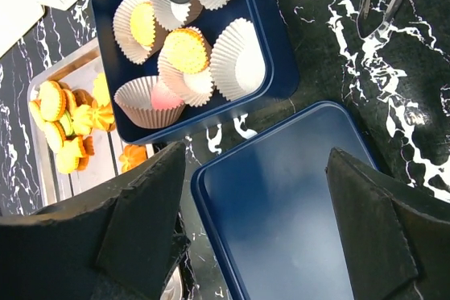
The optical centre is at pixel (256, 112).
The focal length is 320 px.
Q: Give the 3D coordinates of the paper cup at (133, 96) relative to the camera origin, in cm, with the axis convention x right, y down, z forward.
A: [-13.4, -1.7, 34.1]
